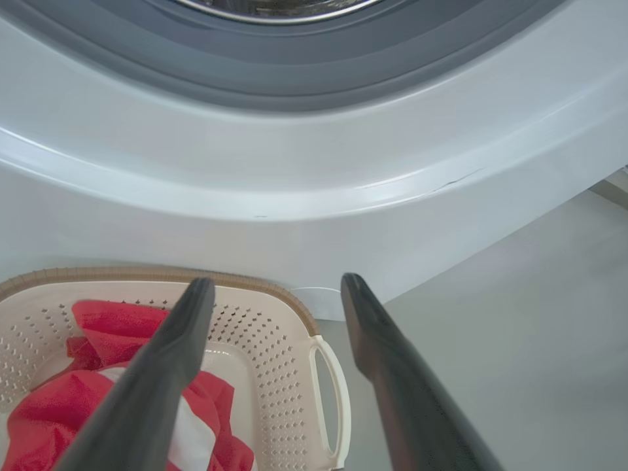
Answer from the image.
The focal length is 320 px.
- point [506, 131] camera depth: 8.5 inches.
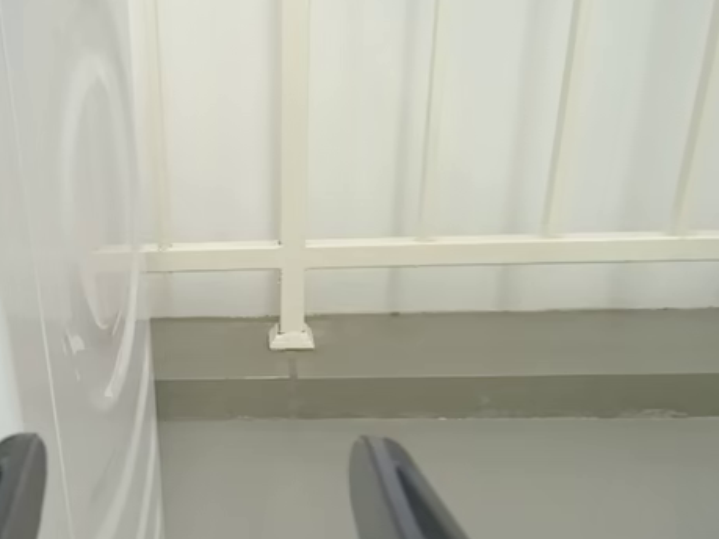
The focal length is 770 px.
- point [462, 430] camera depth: 51.0 inches.
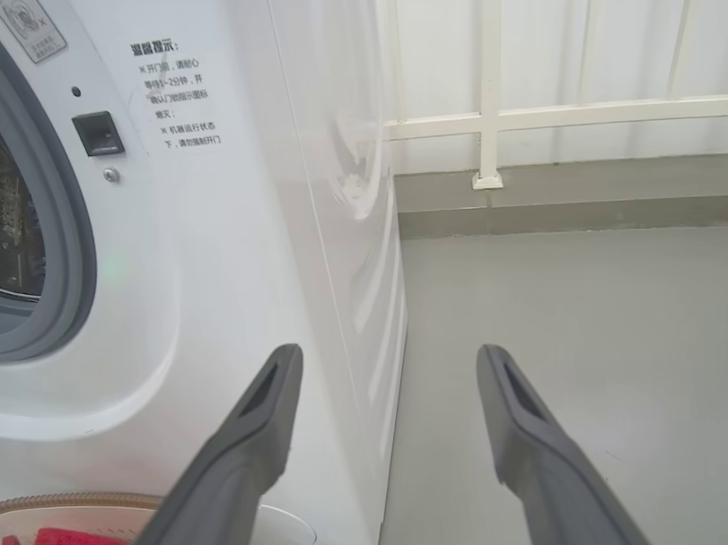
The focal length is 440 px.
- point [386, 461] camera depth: 21.5 inches.
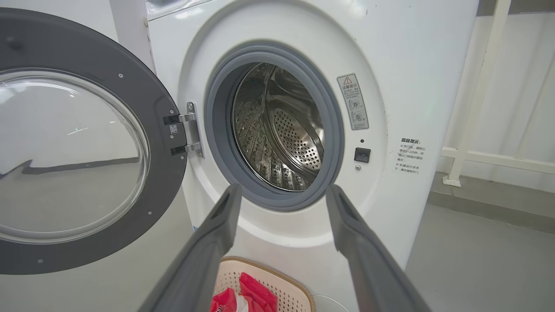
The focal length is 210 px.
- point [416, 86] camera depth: 10.3 inches.
